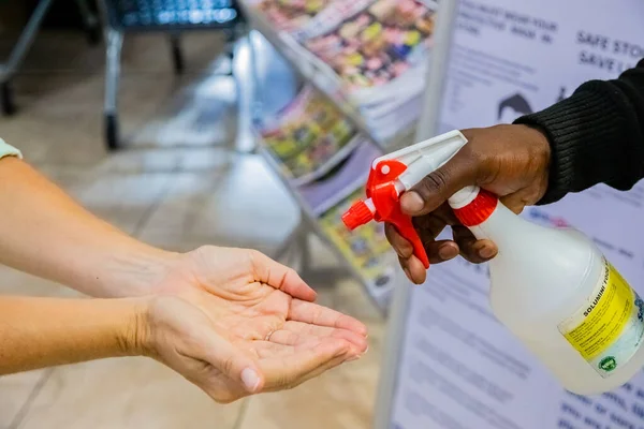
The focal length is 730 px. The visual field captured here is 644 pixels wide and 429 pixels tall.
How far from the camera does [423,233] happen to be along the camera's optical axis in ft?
2.57

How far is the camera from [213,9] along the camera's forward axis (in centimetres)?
263

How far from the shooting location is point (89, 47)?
3600 mm

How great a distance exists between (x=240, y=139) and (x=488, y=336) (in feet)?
5.96

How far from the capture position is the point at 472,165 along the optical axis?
68 cm

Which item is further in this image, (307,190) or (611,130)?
(307,190)

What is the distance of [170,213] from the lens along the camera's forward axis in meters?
2.33

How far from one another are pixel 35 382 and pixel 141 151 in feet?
3.77

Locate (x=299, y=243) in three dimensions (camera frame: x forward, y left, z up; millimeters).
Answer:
(2055, 62, -83)

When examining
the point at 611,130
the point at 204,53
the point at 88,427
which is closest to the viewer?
the point at 611,130

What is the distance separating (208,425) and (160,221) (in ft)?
2.78

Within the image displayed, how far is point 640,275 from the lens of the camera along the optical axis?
91cm

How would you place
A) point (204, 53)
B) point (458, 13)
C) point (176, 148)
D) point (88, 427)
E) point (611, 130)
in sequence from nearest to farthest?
1. point (611, 130)
2. point (458, 13)
3. point (88, 427)
4. point (176, 148)
5. point (204, 53)

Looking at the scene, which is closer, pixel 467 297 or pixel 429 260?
pixel 429 260

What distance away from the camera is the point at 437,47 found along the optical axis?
41.1 inches

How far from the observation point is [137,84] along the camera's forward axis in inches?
127

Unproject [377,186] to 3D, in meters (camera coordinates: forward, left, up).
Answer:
(0.67, -0.05, 0.03)

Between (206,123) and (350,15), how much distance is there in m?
1.57

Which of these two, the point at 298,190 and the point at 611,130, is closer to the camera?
the point at 611,130

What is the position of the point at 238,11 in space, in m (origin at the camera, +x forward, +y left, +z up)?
(2.61, 0.30, 0.72)

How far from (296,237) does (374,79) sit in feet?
2.80

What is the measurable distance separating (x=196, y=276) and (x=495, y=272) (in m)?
0.40

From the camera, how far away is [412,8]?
52.0 inches
